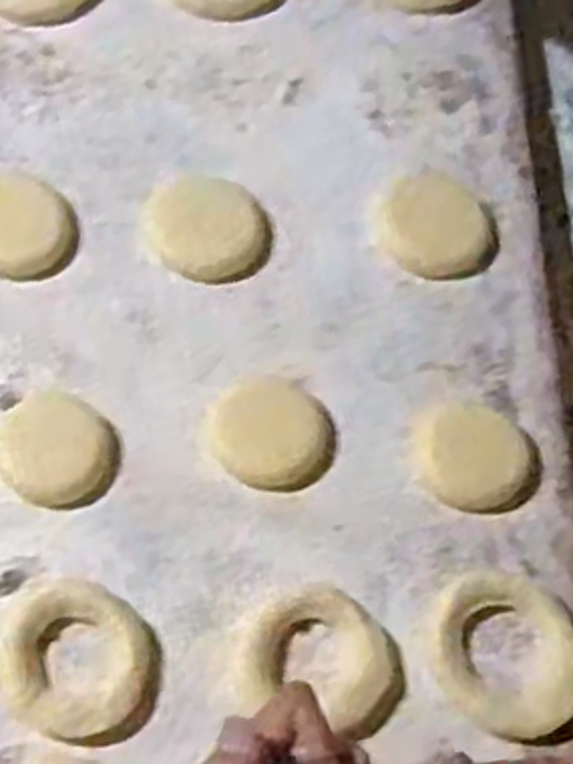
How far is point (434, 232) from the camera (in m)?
0.596
